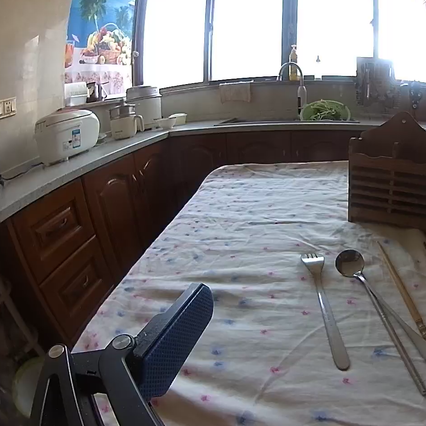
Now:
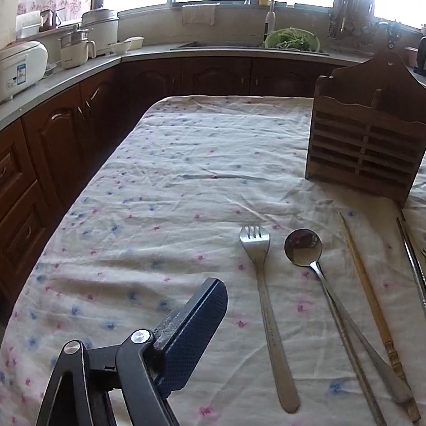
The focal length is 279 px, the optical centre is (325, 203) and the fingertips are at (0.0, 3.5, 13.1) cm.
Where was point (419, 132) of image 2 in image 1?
out of view
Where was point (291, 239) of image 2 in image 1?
[340, 257]
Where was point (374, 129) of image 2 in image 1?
[397, 174]
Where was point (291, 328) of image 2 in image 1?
[343, 314]
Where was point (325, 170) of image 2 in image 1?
[364, 212]
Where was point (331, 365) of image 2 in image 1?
[374, 337]
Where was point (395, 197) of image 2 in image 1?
[421, 227]
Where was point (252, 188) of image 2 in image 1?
[307, 229]
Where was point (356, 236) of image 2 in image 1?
[391, 255]
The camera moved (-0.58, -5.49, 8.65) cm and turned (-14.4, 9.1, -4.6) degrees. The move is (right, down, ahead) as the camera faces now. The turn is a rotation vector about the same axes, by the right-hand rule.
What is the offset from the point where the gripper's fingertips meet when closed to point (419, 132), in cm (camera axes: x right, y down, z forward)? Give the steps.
Match in image 1: out of view, so can't triangulate
Depth ≈ 30.3 cm
Right of the camera ≈ 10.9 cm
Down from the camera ≈ -8.2 cm
Offset = (right, down, depth) − fingertips = (10.9, -8.2, 30.3) − (0.0, 3.5, 13.1) = (10.9, -11.7, 17.2) cm
Between the fingers? no
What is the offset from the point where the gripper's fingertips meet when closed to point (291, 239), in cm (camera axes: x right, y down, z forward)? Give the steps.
Match in image 1: (340, 257)
Lens distortion: small
Corrected for the turn = (340, 257) rotated by (14.4, -9.1, 4.6) degrees = (294, 185)
Parallax in y = 185 − 239 = -54 px
Pixels from centre = 185 − 203 = -18 px
Depth = (focal length × move down − pixels from centre × move ahead) ÷ parallax = (279 × (-5.49) − (-18) × 8.65) ÷ (-54) = (-1531.71 − (-155.7)) ÷ (-54) = -1376.01 ÷ (-54) = 25.5 cm
Right of the camera = (x − centre x) × depth ÷ focal length = (291 − 325) × 25.5 ÷ 279 = -3.1 cm
Down from the camera = (y − centre y) × depth ÷ focal length = (239 − 203) × 25.5 ÷ 279 = 3.3 cm
Offset = (right, down, depth) − fingertips = (-3.1, 3.3, 25.5) − (0.0, 3.5, 13.1) = (-3.1, -0.2, 12.4) cm
Between the fingers? no
